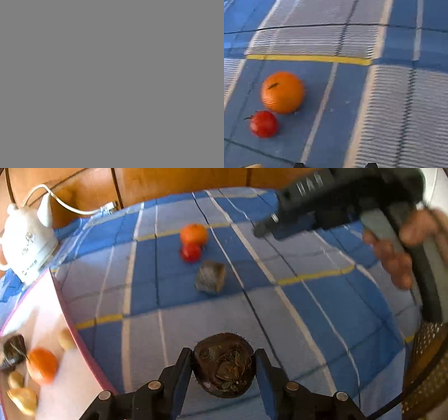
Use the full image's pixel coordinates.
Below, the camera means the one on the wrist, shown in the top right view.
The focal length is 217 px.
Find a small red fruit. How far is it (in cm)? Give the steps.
Position in the image: (264, 124)
Edge pixels: (262, 110), (267, 138)
Size in the image = √((267 − 262)² + (138 − 110)²) = 28 px
True size ≈ 2.6 cm
Depth = focal length × true size ÷ size in the image = 217 × 2.6 ÷ 28 = 20.2 cm
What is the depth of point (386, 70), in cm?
19.1
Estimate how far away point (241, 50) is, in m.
0.274
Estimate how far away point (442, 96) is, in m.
0.165
